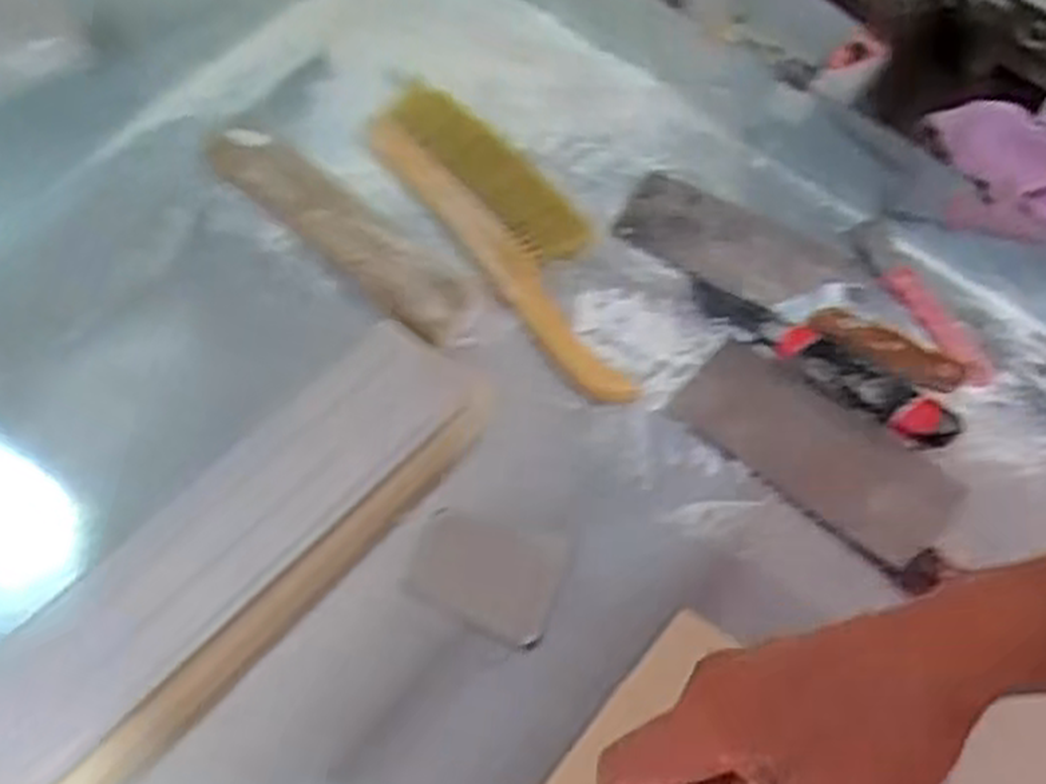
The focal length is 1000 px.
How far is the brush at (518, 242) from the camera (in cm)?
78.5
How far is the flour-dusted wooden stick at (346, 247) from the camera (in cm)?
79.6
